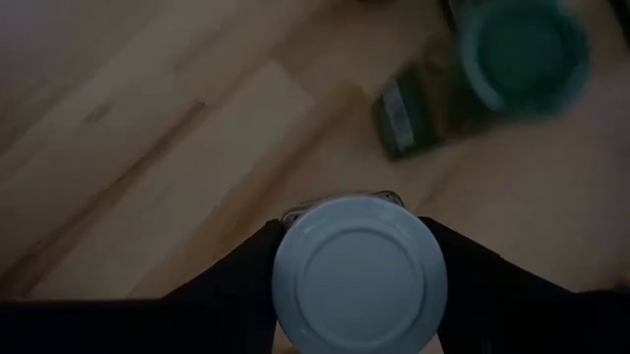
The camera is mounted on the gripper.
* **the surface at [70, 277] ↔ the surface at [521, 25] distance (centimeters):** 26.2
* **the white-lidded spice jar z-depth (centimeters):** 8.0
* **camera range to the surface at [228, 237] (centimeters):** 20.1
